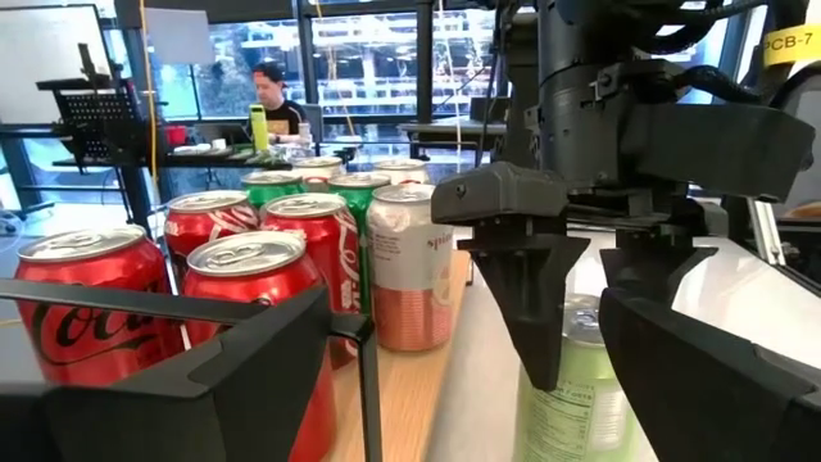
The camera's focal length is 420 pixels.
In this photo, the way the red Coca-Cola can seen at column 98, row 345 must go, left or right, to reach the peach-coloured can seen at column 408, row 243 is right.
In the photo, the peach-coloured can seen at column 408, row 243 appears, relative to the light green can seen at column 577, row 424, more to the left.
Distance to the camera of the peach-coloured can seen at column 408, row 243, compared with the red Coca-Cola can seen at column 98, row 345: farther.
Sliding the peach-coloured can seen at column 408, row 243 over to the red Coca-Cola can seen at column 98, row 345 would move it in the image in this vertical direction: down.
Vertical direction of the red Coca-Cola can seen at column 98, row 345 from the light green can seen at column 577, row 424 in the frame: up
